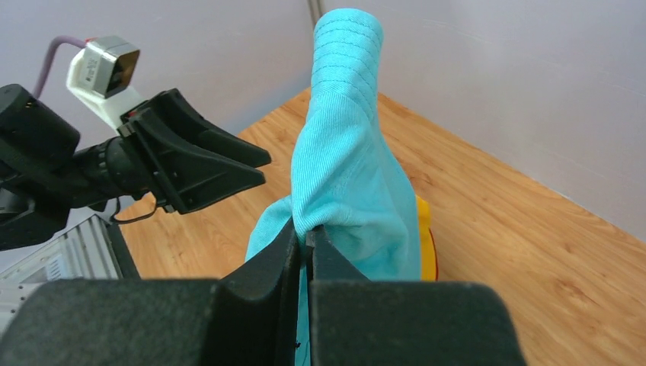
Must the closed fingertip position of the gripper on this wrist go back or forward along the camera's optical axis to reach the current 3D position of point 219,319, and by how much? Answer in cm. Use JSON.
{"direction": "back", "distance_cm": 11.3}

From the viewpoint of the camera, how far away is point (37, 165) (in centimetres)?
28.4

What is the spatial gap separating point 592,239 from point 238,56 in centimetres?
80.2

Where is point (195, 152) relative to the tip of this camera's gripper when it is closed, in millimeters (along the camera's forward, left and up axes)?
(142, 105, 45)

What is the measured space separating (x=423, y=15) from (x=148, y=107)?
1.720 ft

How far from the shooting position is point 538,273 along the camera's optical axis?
20.72 inches

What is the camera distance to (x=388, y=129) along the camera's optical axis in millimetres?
777

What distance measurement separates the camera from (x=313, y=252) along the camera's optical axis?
0.10 m

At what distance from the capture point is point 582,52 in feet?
1.43

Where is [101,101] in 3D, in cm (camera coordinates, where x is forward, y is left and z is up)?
(26.7, 17.9, 6.5)

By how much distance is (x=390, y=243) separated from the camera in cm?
16.2

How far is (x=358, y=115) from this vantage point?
0.15 metres

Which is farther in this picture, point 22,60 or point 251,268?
point 22,60

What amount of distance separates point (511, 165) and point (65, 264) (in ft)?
3.17

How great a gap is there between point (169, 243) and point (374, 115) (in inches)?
26.05

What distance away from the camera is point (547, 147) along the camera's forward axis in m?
0.56

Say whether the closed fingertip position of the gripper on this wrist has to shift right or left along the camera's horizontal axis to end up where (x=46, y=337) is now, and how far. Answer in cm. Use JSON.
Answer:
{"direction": "left", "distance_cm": 2.0}

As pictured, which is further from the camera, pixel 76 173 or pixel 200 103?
pixel 200 103

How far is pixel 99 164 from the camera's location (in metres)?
0.31

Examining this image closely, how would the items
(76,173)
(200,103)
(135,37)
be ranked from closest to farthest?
(76,173), (135,37), (200,103)

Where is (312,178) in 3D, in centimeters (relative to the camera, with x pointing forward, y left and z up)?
(13.1, 0.3, 0.1)

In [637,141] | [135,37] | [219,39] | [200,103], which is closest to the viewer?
[637,141]

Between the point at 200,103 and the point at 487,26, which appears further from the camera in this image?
the point at 200,103

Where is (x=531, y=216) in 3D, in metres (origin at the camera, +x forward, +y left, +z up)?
(0.585, -0.380, -0.063)

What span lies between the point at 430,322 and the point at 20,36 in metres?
0.76

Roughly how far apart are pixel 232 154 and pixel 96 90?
0.422 ft

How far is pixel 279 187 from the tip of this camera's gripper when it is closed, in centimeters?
58.9
